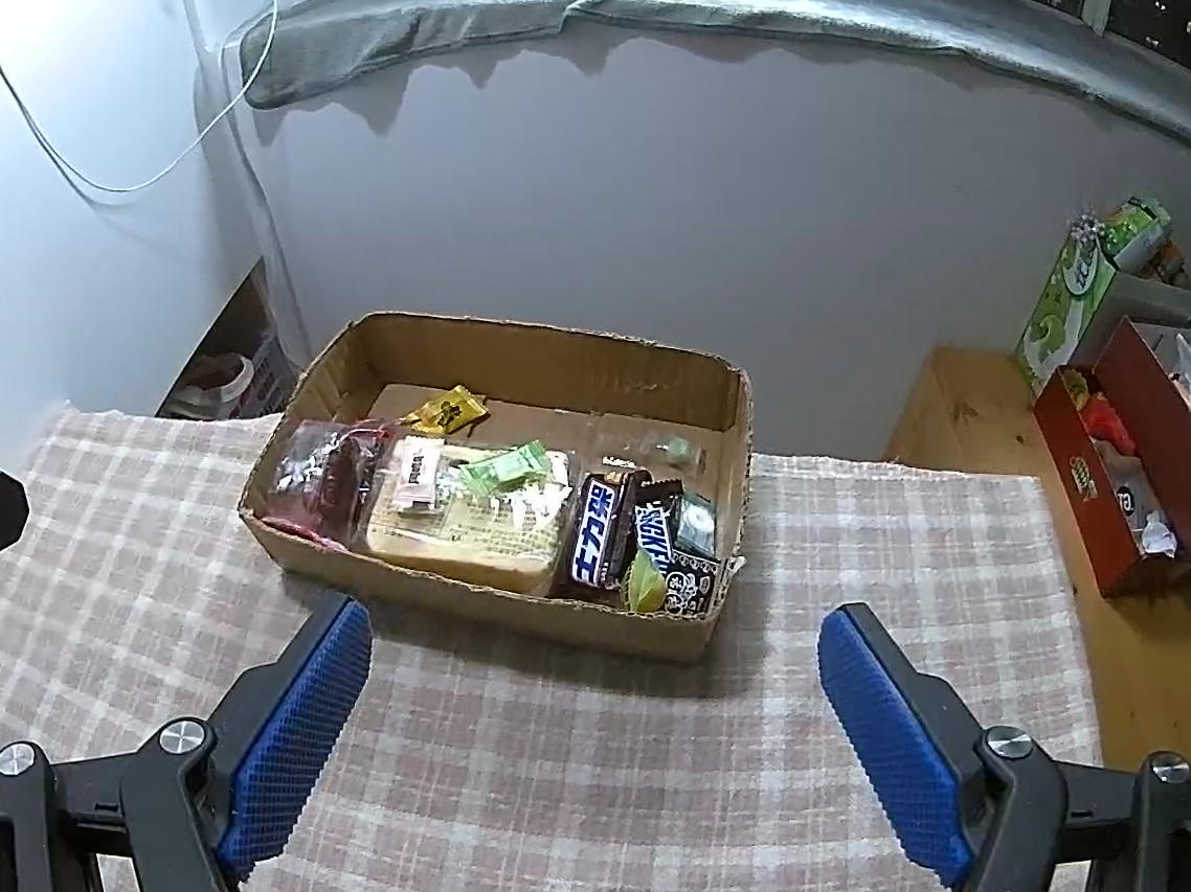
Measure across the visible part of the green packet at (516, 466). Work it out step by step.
Physical size ≈ 4.9 cm
Edges: (463, 484), (548, 456)
Size in the image = √((548 − 463)² + (484 − 456)²) = 89 px
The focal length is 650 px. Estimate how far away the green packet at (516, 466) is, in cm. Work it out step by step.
Distance = focal length × physical size / size in the image = 650 × 4.9 / 89 = 35.8 cm
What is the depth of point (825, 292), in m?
0.79
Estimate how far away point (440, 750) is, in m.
0.29
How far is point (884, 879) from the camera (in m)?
0.23
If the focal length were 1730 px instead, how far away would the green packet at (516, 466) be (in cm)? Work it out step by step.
Distance = focal length × physical size / size in the image = 1730 × 4.9 / 89 = 95.2 cm
